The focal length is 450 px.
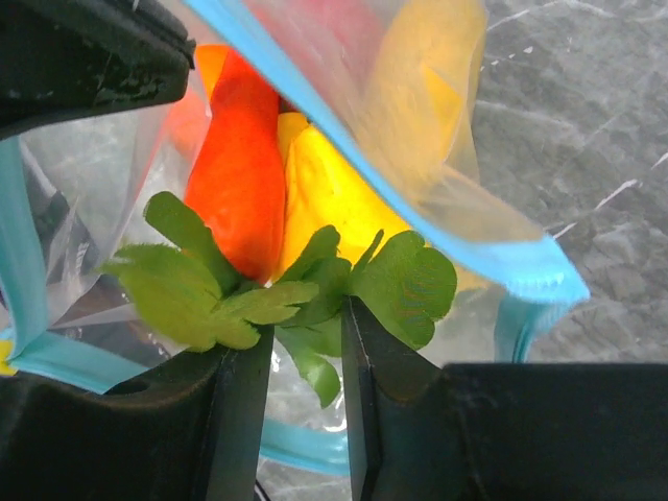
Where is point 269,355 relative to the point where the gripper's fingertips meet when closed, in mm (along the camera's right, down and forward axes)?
(-11, 13, -14)

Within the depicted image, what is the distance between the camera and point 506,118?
28.3 centimetres

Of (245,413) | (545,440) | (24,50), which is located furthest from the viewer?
(245,413)

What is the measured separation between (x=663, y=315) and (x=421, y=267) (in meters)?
0.202

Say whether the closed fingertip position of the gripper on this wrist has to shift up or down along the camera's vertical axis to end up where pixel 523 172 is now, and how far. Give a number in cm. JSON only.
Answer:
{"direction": "up", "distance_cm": 6.6}

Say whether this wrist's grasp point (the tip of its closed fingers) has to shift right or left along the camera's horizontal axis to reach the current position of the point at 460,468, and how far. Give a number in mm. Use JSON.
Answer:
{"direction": "right", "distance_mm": 18}

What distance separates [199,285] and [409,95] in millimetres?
168

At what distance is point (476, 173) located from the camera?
0.941 feet

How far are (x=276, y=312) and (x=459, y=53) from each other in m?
0.209

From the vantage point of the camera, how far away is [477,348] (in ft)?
0.953

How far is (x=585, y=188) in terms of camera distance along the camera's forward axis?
27.4cm

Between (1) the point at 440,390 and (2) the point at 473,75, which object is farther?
(2) the point at 473,75

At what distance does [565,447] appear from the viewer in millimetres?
31

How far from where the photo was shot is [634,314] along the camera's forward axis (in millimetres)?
270

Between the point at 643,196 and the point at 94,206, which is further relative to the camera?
the point at 94,206

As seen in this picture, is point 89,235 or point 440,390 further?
point 89,235

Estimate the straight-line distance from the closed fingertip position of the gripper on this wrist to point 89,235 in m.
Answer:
0.268

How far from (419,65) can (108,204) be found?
0.814ft

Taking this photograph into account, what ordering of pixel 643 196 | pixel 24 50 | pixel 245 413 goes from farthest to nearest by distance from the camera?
pixel 643 196 → pixel 245 413 → pixel 24 50

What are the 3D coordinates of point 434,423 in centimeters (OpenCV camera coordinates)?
(0.9, 1.5, 3.9)

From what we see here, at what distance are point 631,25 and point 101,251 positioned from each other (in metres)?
0.387

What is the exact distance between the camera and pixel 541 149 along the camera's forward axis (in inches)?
11.00

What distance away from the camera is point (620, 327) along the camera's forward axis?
271 mm

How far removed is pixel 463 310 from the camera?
0.952ft

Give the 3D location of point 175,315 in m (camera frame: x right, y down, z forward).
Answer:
(-0.036, 0.015, 0.101)

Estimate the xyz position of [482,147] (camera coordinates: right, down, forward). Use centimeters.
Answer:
(9.4, -6.5, 28.7)

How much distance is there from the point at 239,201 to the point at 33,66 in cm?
8.3
